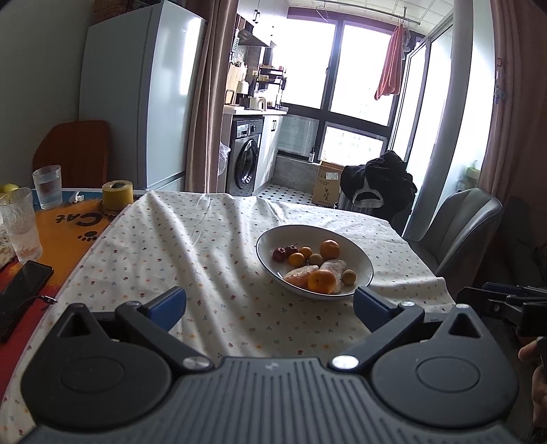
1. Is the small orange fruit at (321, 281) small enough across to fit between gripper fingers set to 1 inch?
Nope
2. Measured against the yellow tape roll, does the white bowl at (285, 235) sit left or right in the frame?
Right
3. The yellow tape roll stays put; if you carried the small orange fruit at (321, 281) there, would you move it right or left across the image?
Left
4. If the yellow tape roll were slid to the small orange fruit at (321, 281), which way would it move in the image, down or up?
Down
